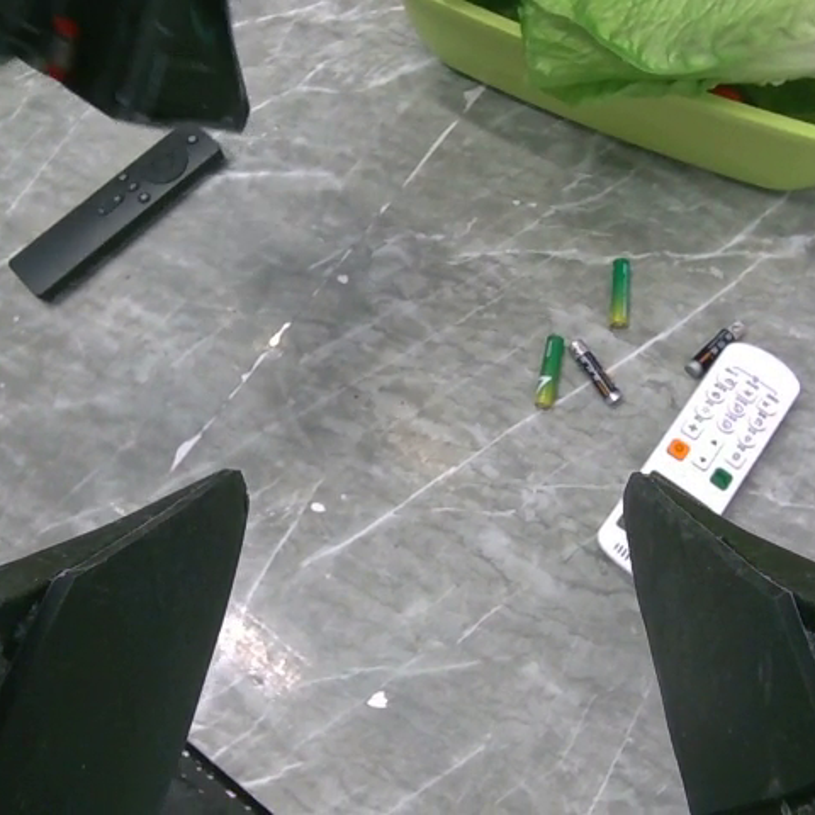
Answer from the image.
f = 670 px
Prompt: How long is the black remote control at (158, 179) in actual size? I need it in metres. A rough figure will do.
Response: 0.15 m

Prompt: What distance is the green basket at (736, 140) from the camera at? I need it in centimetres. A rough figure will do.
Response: 37 cm

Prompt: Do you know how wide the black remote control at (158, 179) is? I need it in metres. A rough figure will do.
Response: 0.04 m

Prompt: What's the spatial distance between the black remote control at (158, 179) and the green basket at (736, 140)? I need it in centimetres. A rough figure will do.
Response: 35 cm

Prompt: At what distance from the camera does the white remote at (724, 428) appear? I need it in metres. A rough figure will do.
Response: 0.35 m

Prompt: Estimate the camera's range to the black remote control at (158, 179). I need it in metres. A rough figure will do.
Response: 0.43 m

